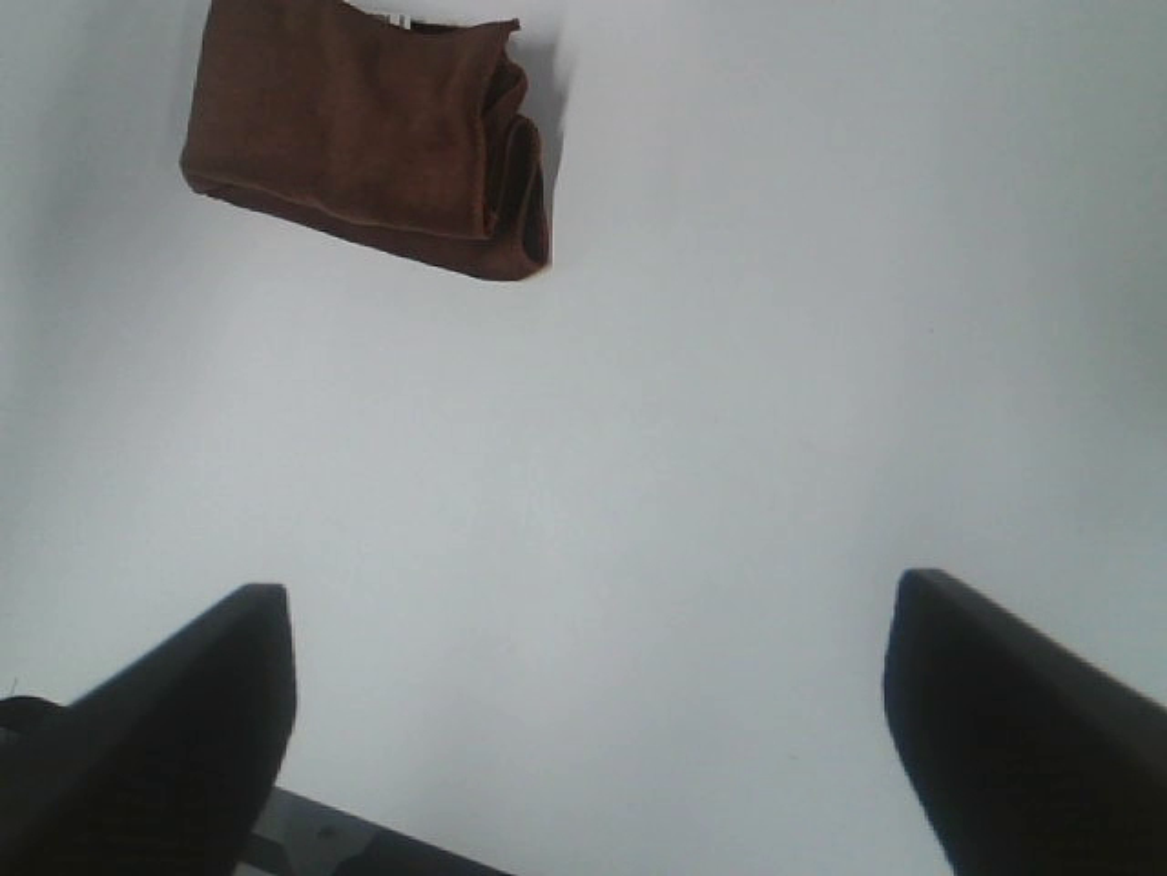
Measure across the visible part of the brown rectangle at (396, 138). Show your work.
Actual size ≈ 16.4 cm
Edge pixels: (191, 115), (541, 155)
Size in pixels = √((541 - 191)² + (155 - 115)²) = 352 px
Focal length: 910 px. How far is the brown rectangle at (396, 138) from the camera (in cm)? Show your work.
Distance from the camera = focal length × actual size / size in pixels = 910 × 16.4 / 352 = 42.4 cm
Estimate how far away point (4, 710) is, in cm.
48.2
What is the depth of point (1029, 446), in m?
0.373
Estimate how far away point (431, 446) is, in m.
0.434
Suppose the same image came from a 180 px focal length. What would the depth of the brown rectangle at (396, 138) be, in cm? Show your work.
Distance from the camera = focal length × actual size / size in pixels = 180 × 16.4 / 352 = 8.4 cm
